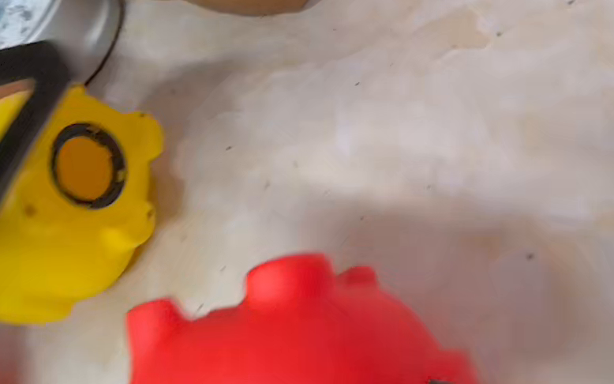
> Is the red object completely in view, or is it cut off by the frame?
The red object is cut off by the bottom edge of the frame.
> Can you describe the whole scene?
A yellow object with a dark ring around an orange center sits at the left, and a bright red object with stubby bumps fills much of the bottom. They are on a pale, mottled surface with small dark specks. Part of a metallic-looking item shows in the top left corner, and a brownish item is at the top edge.
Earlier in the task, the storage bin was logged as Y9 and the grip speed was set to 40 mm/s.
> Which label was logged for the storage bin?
The storage bin was logged as Y9.
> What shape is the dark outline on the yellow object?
The dark outline is a round ring.
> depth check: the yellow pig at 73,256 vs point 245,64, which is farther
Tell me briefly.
Point 245,64 is further away.
